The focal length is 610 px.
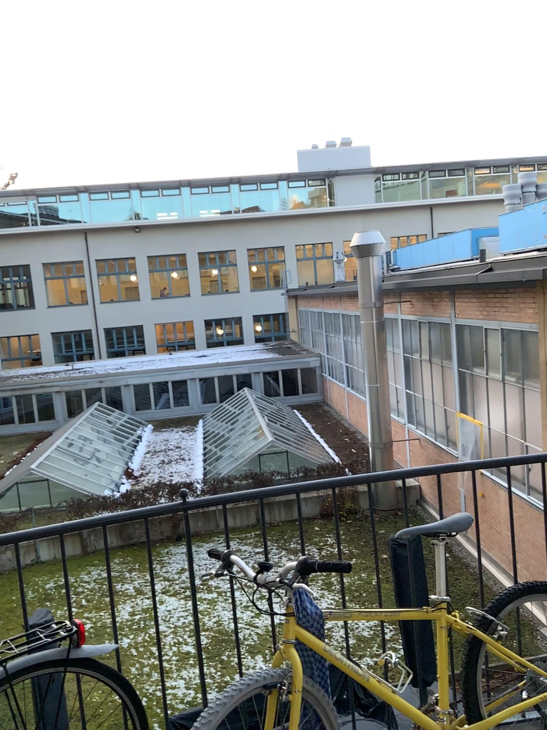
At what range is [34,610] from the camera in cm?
187

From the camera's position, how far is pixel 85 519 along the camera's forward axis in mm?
1870

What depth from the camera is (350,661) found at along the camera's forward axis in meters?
2.02

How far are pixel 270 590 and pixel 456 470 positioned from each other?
782 mm

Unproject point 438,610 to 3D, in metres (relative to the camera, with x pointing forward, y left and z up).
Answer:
(1.98, -0.54, -0.82)

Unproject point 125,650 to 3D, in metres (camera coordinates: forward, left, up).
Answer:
(1.92, 0.46, -0.93)

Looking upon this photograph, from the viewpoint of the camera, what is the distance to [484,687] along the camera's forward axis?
1933 millimetres

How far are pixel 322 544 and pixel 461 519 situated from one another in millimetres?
521

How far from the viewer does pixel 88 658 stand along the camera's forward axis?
1.84 metres

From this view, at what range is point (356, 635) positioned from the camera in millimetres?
2098

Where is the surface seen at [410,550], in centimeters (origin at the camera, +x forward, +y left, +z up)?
(201, -46, -64)

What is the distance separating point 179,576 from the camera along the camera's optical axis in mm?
1963

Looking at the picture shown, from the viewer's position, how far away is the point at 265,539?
217 cm

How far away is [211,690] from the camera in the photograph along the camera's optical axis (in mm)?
1923

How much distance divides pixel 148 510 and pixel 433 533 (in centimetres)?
94
